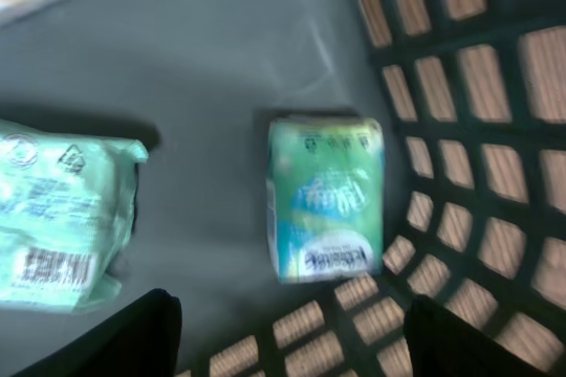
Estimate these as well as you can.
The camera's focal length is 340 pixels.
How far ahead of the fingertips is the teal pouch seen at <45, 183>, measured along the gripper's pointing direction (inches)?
2.0 in
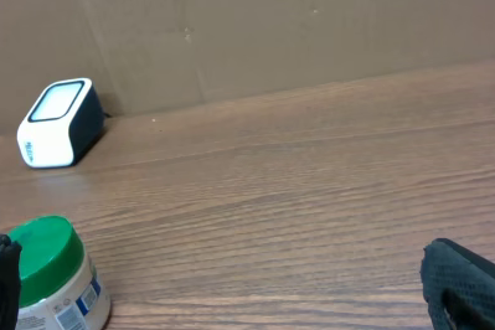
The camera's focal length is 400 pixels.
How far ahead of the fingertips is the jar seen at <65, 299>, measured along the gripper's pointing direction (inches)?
4.9 in
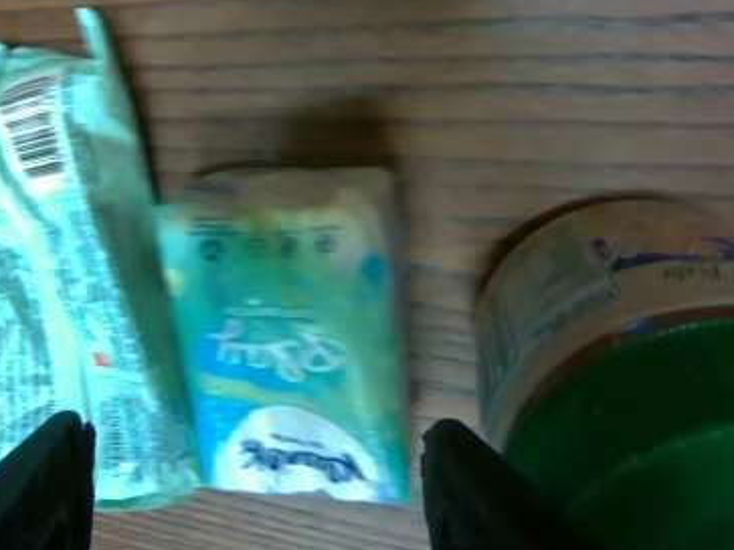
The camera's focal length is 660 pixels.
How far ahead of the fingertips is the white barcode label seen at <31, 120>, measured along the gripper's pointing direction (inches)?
2.6 in
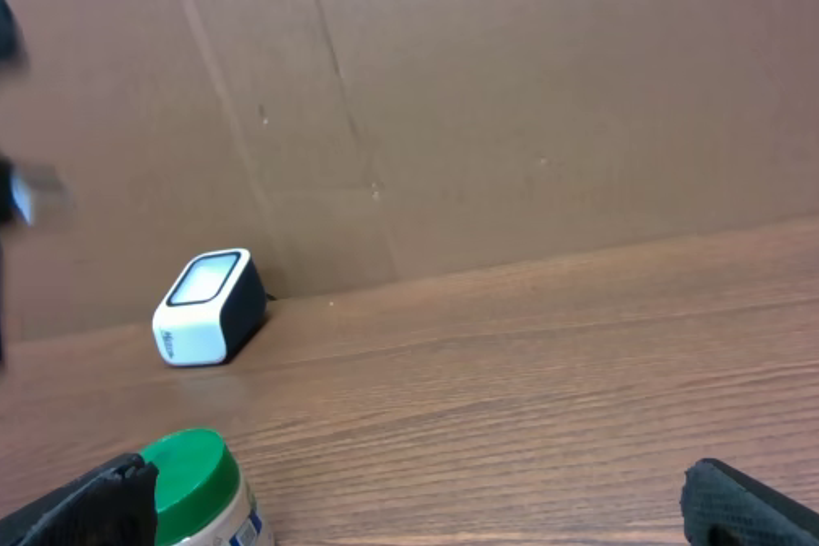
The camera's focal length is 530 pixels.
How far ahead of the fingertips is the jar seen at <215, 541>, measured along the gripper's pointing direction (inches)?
4.9 in
